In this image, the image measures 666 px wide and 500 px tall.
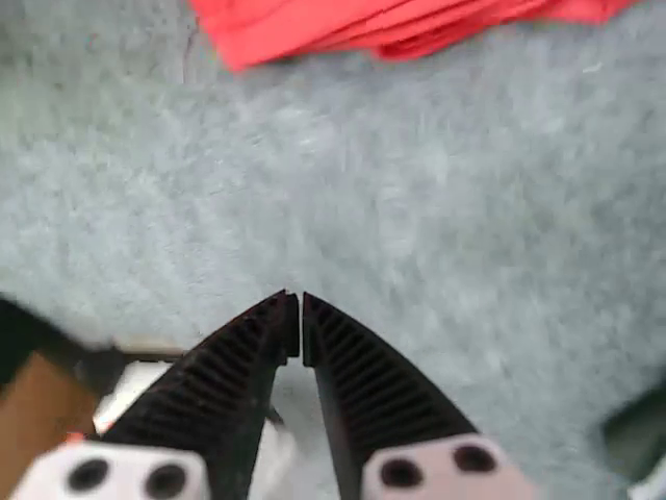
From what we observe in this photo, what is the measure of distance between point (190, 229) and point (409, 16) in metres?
0.12

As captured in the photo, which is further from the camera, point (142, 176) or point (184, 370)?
point (142, 176)

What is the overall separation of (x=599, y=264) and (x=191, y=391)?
16.4cm

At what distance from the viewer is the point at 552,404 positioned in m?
0.24

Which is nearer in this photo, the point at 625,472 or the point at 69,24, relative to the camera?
the point at 69,24

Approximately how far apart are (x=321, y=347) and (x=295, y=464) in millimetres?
210

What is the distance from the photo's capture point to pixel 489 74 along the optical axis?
0.15 metres

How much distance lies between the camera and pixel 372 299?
0.691 feet

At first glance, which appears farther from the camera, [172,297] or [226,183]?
[172,297]

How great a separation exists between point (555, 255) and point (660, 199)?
0.131 ft

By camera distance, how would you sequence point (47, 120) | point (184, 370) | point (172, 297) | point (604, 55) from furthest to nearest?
point (172, 297) > point (47, 120) > point (604, 55) > point (184, 370)

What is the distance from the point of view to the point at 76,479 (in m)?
0.07

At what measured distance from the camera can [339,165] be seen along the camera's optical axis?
0.17 metres

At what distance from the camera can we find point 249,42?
0.449 ft

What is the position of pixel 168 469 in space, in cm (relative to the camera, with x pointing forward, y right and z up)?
(7.4, -2.5, -3.5)

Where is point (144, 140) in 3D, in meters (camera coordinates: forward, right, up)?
(0.176, -0.068, 0.039)

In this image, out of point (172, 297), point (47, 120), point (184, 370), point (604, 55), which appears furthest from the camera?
point (172, 297)

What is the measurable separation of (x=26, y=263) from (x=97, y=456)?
172 mm

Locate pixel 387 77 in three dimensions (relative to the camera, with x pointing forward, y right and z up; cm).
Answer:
(15.4, 2.0, 5.4)

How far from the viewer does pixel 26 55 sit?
160 millimetres

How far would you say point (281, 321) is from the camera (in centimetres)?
12.2

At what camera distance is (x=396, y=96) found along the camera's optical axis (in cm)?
15.7

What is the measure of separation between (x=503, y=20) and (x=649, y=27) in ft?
0.14
